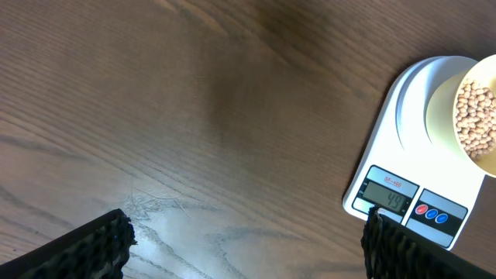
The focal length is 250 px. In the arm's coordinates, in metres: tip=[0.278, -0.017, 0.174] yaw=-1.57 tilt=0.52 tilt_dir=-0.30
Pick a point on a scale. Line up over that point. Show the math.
Scale: pixel (412, 179)
Going straight down, the gripper lands at: (220, 177)
Error right in the image: about 0.217 m
Error up in the image: about 0.000 m
Image right, in the arm's axes = (cos(yaw), sin(yaw)) = (cos(-1.57), sin(-1.57)) = (0.001, -1.000)
Image up, in the arm's axes = (-sin(yaw), cos(yaw)) = (1.000, 0.001)
Move = error right * image right + error up * image up = 0.217 * (0.001, -1.000) + 0.000 * (1.000, 0.001) = (0.000, -0.217) m
Target = tip + move = (0.278, -0.017) + (0.000, -0.217) = (0.278, -0.234) m
Length of the move = sqrt(0.000^2 + (-0.217)^2) = 0.217 m
Already lined up (within 0.02 m)? 0.217 >= 0.02, so no
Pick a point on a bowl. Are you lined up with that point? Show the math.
Bowl: pixel (442, 107)
Going straight down, the gripper lands at: (220, 177)
Error right in the image: about 0.207 m
Error up in the image: about 0.075 m
Image right, in the arm's axes = (cos(yaw), sin(yaw)) = (cos(-1.57), sin(-1.57)) = (0.001, -1.000)
Image up, in the arm's axes = (-sin(yaw), cos(yaw)) = (1.000, 0.001)
Move = error right * image right + error up * image up = 0.207 * (0.001, -1.000) + 0.075 * (1.000, 0.001) = (0.075, -0.207) m
Target = tip + move = (0.278, -0.017) + (0.075, -0.207) = (0.353, -0.224) m
Length of the move = sqrt(0.075^2 + (-0.207)^2) = 0.220 m
Lined up (within 0.02 m)? 0.220 >= 0.02, so no
